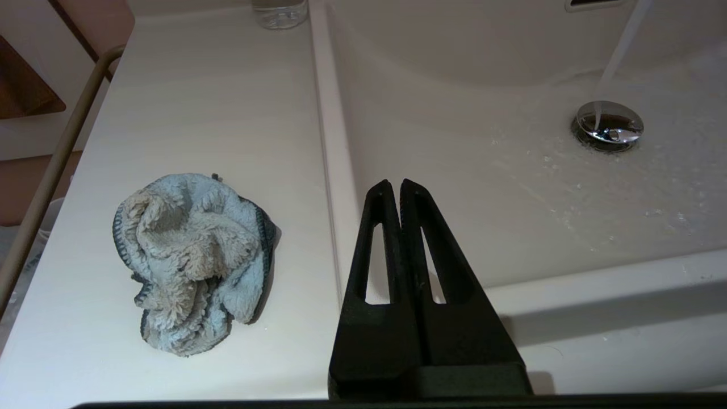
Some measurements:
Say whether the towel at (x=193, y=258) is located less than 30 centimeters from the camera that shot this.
Yes
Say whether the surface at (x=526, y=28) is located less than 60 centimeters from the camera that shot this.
Yes
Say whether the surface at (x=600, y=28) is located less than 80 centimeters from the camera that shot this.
Yes
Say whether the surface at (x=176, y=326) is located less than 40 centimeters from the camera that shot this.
Yes
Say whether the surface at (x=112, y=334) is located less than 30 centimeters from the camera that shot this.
Yes
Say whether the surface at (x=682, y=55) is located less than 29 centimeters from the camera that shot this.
No
